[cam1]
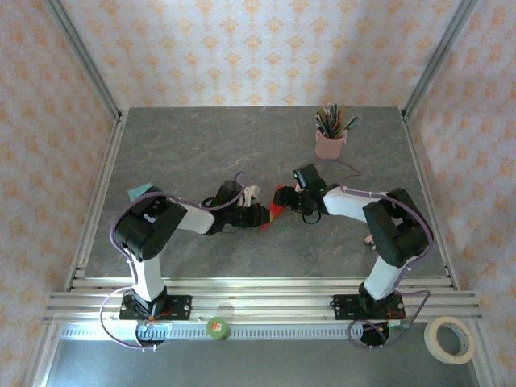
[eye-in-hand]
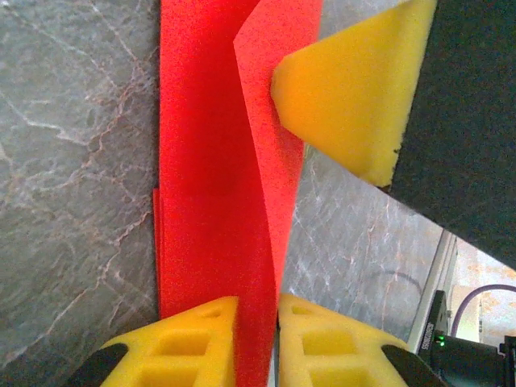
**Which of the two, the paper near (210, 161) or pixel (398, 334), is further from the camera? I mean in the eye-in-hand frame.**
pixel (398, 334)

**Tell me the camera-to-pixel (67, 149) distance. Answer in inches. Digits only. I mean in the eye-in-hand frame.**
2.8

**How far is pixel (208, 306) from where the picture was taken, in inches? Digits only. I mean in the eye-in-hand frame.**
3.2

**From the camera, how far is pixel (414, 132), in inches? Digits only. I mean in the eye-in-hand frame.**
2.3

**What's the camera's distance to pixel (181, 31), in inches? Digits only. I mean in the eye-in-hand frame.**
3.5

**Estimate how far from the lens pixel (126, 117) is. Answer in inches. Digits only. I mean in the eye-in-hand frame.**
3.2

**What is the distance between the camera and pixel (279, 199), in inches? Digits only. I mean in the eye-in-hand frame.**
3.8

